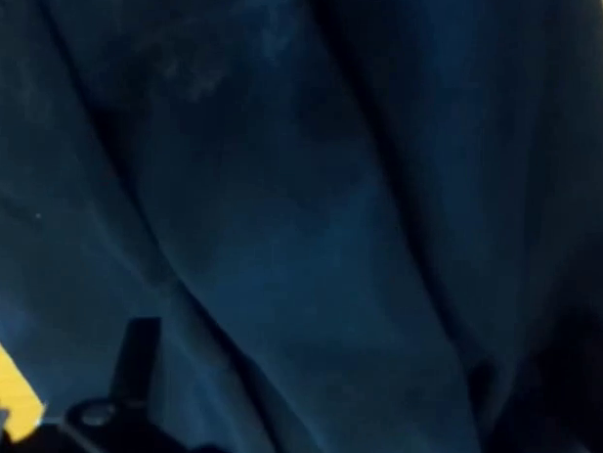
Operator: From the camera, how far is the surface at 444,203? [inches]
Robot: Around 5.8 inches.
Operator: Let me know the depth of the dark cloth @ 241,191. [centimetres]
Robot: Around 15.2 centimetres.
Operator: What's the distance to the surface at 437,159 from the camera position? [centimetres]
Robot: Around 14.3 centimetres.
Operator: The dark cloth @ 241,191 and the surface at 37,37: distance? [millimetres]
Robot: Around 51 millimetres.
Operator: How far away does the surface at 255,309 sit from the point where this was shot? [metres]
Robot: Around 0.161 metres.
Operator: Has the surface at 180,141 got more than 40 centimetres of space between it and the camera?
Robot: No.
